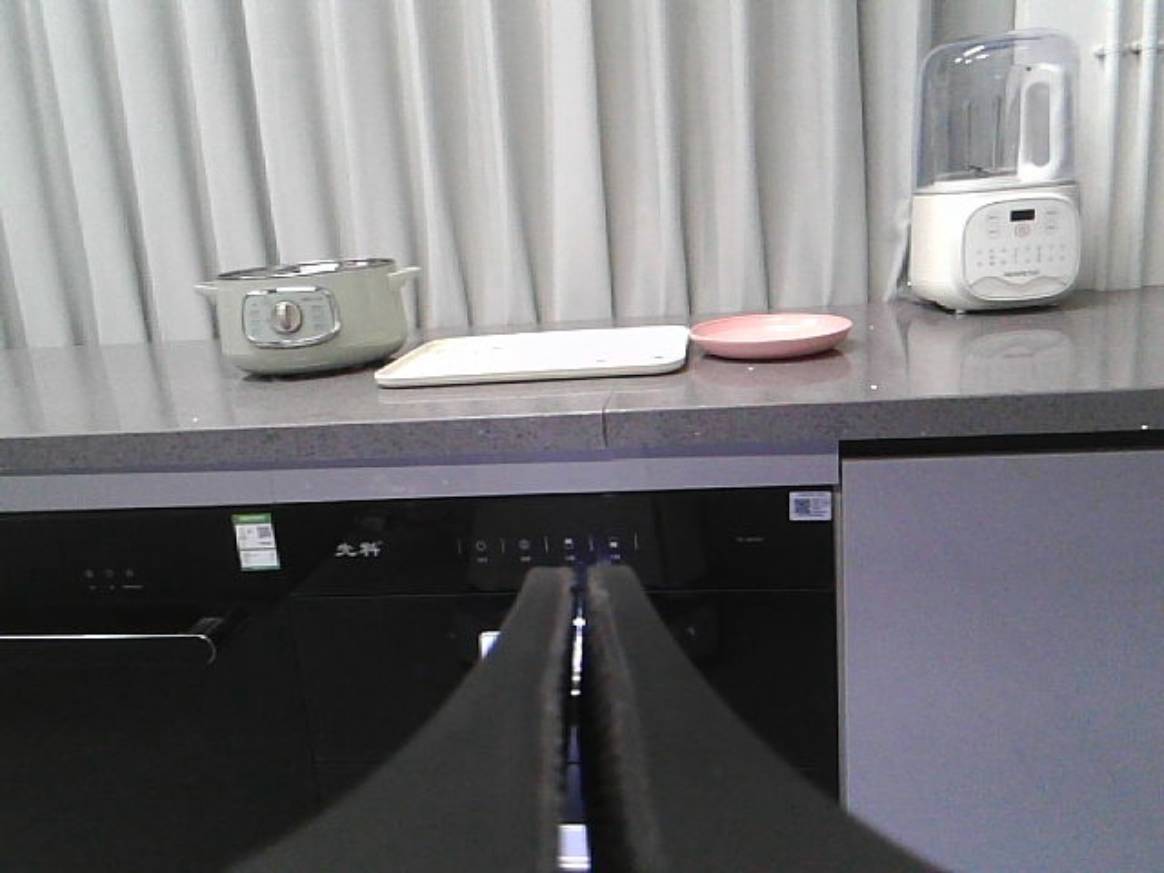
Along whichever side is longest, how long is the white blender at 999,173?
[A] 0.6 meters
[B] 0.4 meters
B
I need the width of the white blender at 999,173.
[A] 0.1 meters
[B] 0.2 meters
B
